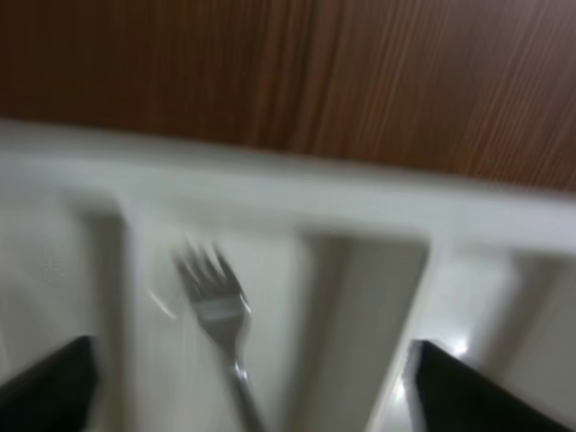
1. Checking alignment with the utensil located at (210, 282): does the arm go left or right? Tell me briefly.
Left, judging by the image.
